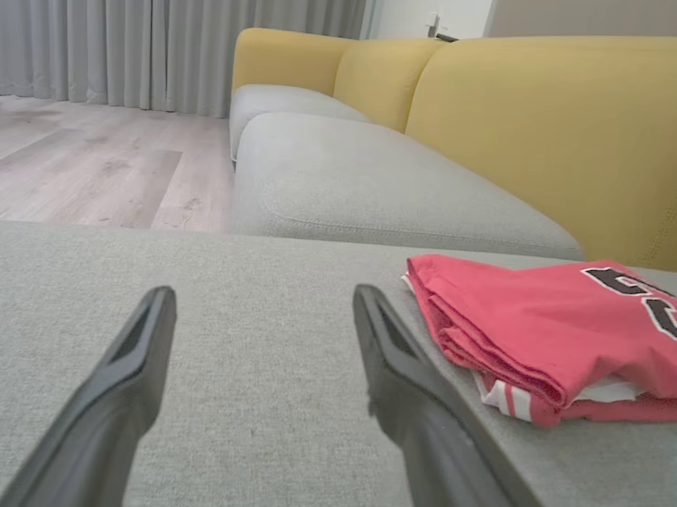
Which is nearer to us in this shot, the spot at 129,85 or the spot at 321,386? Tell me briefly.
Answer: It's the spot at 321,386.
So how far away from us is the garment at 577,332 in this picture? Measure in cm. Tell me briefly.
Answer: Somewhere near 29.8 cm.
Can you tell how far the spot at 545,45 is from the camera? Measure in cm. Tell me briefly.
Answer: Around 112.7 cm.
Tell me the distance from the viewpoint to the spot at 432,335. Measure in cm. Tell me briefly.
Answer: 31.8 cm from the camera.
